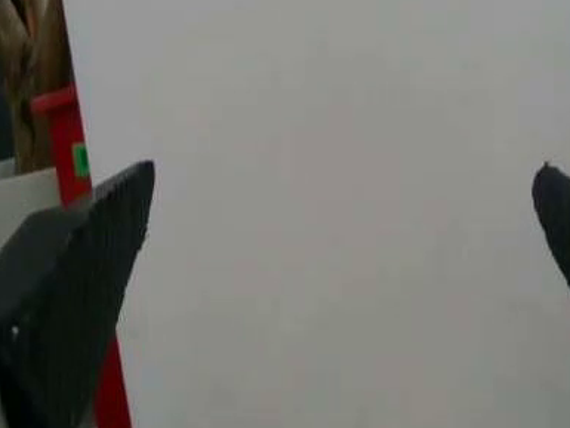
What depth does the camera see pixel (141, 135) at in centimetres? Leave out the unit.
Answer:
55.1
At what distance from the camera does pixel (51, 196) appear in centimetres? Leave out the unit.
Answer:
82.0
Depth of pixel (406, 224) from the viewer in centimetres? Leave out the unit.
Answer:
50.3
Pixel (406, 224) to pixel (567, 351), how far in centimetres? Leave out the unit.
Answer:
19.1
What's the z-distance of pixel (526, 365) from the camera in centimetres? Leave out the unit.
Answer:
50.0
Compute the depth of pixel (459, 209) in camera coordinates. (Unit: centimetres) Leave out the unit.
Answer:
48.8
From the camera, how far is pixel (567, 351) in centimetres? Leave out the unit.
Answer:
48.8
